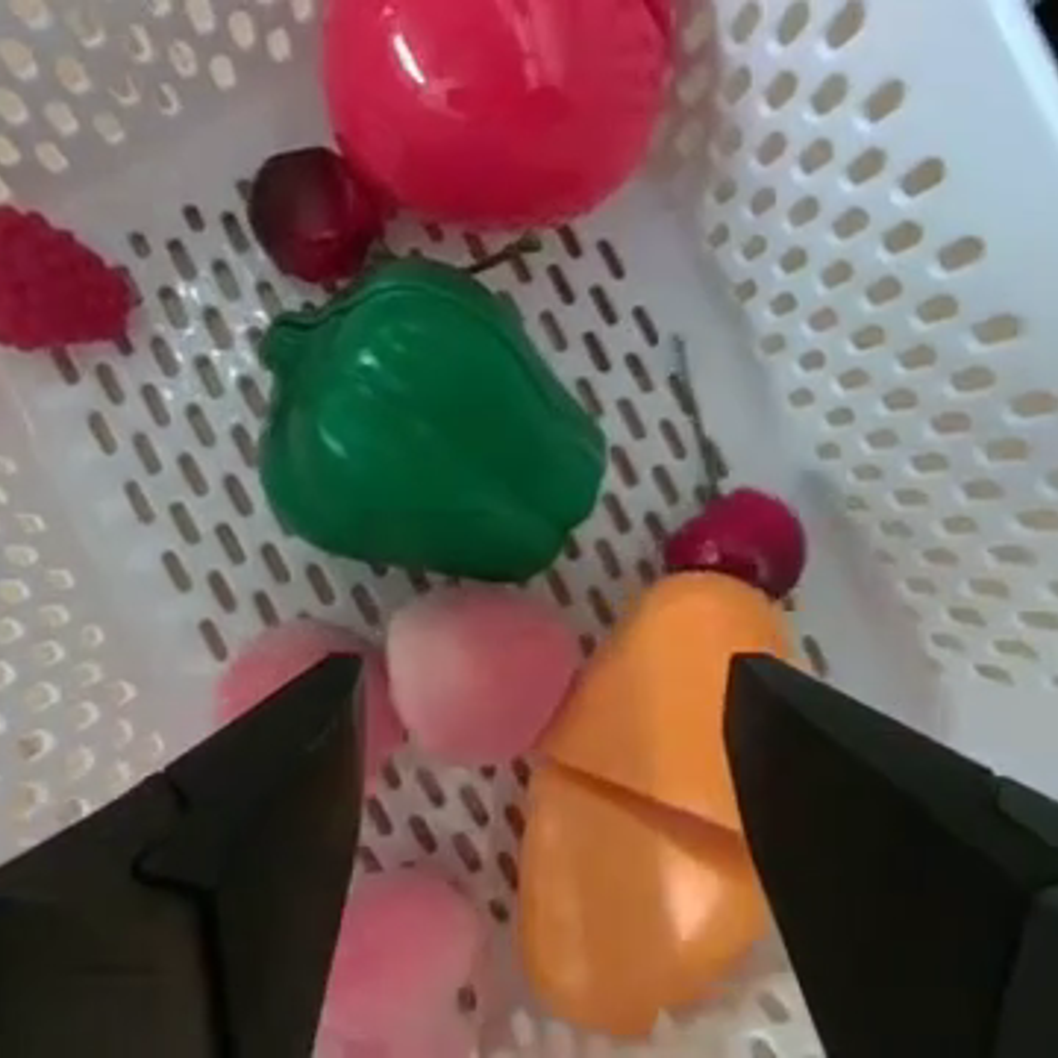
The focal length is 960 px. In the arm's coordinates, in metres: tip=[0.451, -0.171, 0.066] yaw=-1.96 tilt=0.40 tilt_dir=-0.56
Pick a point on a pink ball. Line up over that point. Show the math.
Pink ball: at (483, 674)
Where the gripper would land: (522, 668)
Offset right in the picture: about -0.006 m
Offset up in the picture: about -0.001 m
Picture right, in the arm's axes = (cos(yaw), sin(yaw)) = (cos(-1.96), sin(-1.96)) = (-0.379, -0.925)
Picture up, in the arm's axes = (-sin(yaw), cos(yaw)) = (0.925, -0.379)
Move = offset right * picture right + offset up * picture up = -0.006 * (-0.379, -0.925) + (-0.001) * (0.925, -0.379) = (0.001, 0.006) m
Goal = tip + move = (0.451, -0.171) + (0.001, 0.006) = (0.452, -0.165) m
Length of the move = sqrt(0.001^2 + 0.006^2) = 0.006 m
Lined up before moving (within 0.02 m)? 0.006 < 0.02, so yes
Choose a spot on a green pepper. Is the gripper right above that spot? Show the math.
Green pepper: at (427, 427)
Where the gripper would land: (522, 668)
Offset right in the picture: about -0.015 m
Offset up in the picture: about 0.036 m
Picture right, in the arm's axes = (cos(yaw), sin(yaw)) = (cos(-1.96), sin(-1.96)) = (-0.379, -0.925)
Picture up, in the arm's axes = (-sin(yaw), cos(yaw)) = (0.925, -0.379)
Move = offset right * picture right + offset up * picture up = -0.015 * (-0.379, -0.925) + 0.036 * (0.925, -0.379) = (0.039, 0.000) m
Goal = tip + move = (0.451, -0.171) + (0.039, 0.000) = (0.490, -0.171) m
Length of the move = sqrt(0.039^2 + 0.000^2) = 0.039 m
Lined up (within 0.02 m)? 0.039 >= 0.02, so no
